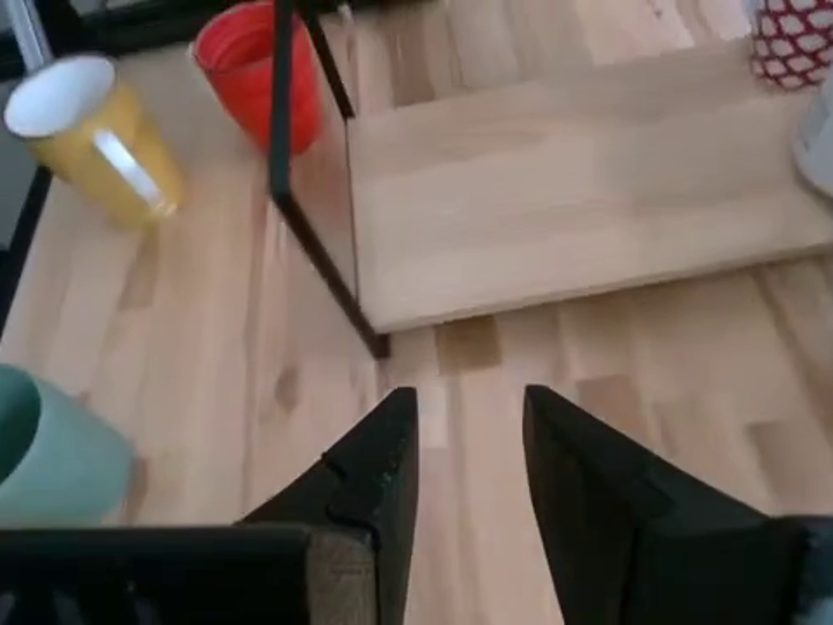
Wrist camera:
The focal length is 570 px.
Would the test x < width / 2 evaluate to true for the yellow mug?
yes
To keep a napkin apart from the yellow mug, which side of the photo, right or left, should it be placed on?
right
